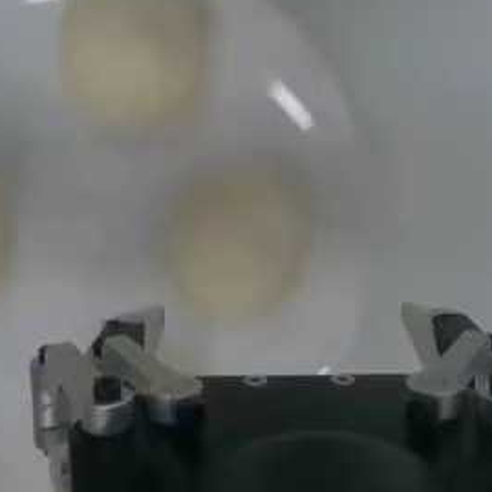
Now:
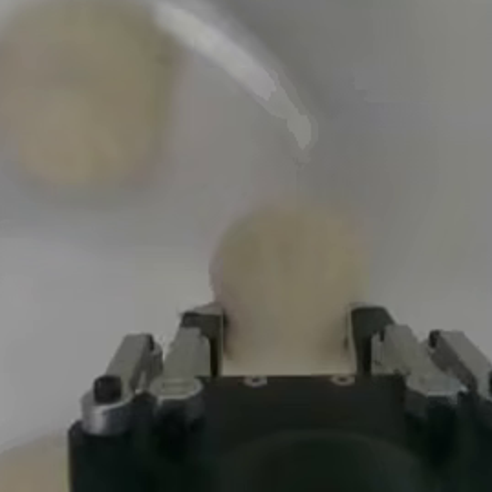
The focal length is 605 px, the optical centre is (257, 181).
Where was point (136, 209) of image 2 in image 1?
[186, 147]
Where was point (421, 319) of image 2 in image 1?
[414, 230]
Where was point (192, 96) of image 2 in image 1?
[226, 49]
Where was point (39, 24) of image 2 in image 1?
out of view
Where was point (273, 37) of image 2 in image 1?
[281, 0]
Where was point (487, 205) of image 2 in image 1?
[455, 135]
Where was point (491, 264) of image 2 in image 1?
[462, 183]
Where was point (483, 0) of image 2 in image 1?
out of view
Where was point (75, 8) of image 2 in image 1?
out of view
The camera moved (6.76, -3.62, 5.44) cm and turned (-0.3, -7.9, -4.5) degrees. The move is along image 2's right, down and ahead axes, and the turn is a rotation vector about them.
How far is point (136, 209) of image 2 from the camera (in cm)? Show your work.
In image 1: (186, 147)
Lens distortion: small
With the camera's turn undone = (186, 147) rotated by (0.3, 7.9, 4.5) degrees = (273, 142)
Shift in x = 273 - 136 = 137 px
Pixels from centre = 273 - 257 = 16 px
Depth = (focal length × move right - pixels from centre × move ahead) / shift = (605 × 6.76 - 16 × 5.44) / 137 = (4089.8 - 87.04) / 137 = 4002.76 / 137 = 29.2 cm
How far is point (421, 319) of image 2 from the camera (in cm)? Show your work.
In image 1: (414, 230)
Lens distortion: small
With the camera's turn undone = (414, 230) rotated by (0.3, 7.9, 4.5) degrees = (502, 245)
Shift in x = 502 - 421 = 81 px
Pixels from centre = 502 - 257 = 245 px
Depth = (focal length × move right - pixels from centre × move ahead) / shift = (605 × 6.76 - 245 × 5.44) / 81 = (4089.8 - 1332.8) / 81 = 2757 / 81 = 34.0 cm
